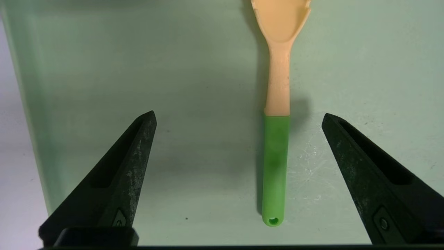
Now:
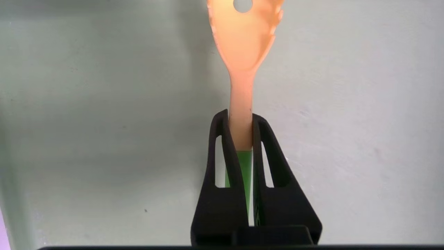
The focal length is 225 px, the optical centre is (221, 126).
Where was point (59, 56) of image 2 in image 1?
[104, 54]
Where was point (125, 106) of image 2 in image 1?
[171, 110]
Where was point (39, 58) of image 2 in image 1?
[85, 55]
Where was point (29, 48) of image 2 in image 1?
[75, 44]
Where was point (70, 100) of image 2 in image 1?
[115, 100]
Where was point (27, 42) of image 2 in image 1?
[73, 38]
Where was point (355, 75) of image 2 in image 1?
[437, 83]
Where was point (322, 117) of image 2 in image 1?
[389, 131]
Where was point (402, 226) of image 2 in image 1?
out of view
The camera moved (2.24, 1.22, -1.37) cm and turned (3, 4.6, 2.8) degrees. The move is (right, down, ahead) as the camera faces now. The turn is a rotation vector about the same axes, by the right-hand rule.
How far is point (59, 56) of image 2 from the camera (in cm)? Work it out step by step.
In image 1: (104, 54)
Lens distortion: small
With the camera's turn undone = (104, 54) rotated by (-3, -4.6, -2.8) degrees = (79, 70)
Shift in x = 79 - 59 = 20 px
Pixels from centre = 79 - 221 = -142 px
Depth = (focal length * move right - pixels from centre * move ahead) / shift = (225 * 2.24 - (-142) * (-1.37)) / 20 = (504 - 194.54) / 20 = 309.46 / 20 = 15.5 cm
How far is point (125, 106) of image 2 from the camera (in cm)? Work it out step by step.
In image 1: (171, 110)
Lens distortion: small
With the camera's turn undone = (171, 110) rotated by (-3, -4.6, -2.8) degrees = (151, 125)
Shift in x = 151 - 125 = 26 px
Pixels from centre = 151 - 221 = -70 px
Depth = (focal length * move right - pixels from centre * move ahead) / shift = (225 * 2.24 - (-70) * (-1.37)) / 26 = (504 - 95.9) / 26 = 408.1 / 26 = 15.7 cm
